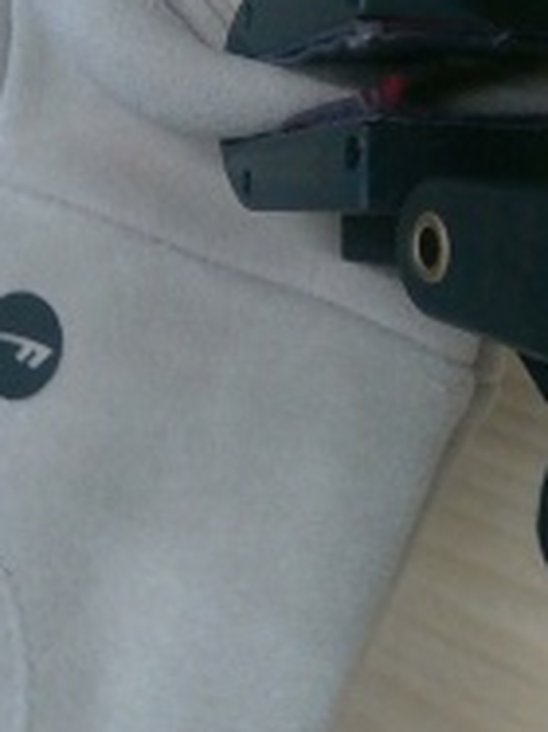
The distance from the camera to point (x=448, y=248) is 0.069 meters.
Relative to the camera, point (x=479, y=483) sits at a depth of 0.201 meters.
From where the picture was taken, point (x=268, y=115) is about 0.096 meters away.
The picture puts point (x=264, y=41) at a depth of 0.092 meters.
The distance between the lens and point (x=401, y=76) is 0.085 meters.
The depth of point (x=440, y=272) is 0.071 meters.
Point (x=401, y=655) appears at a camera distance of 0.223 meters.
